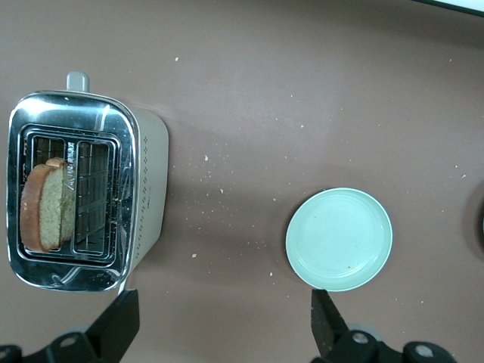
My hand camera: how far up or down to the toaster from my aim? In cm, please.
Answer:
9.5 up
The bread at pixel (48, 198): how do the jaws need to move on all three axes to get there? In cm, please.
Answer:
20.4 left / 3.4 up / 15.5 forward
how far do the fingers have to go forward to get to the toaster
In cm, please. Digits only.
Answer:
18.6
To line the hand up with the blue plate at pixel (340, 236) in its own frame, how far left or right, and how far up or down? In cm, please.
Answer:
19.1 right / 6.9 down
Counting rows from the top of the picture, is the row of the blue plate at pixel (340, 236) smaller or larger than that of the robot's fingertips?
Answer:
smaller
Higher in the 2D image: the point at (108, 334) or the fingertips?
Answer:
the fingertips
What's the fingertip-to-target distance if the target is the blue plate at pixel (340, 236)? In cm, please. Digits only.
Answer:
43.4
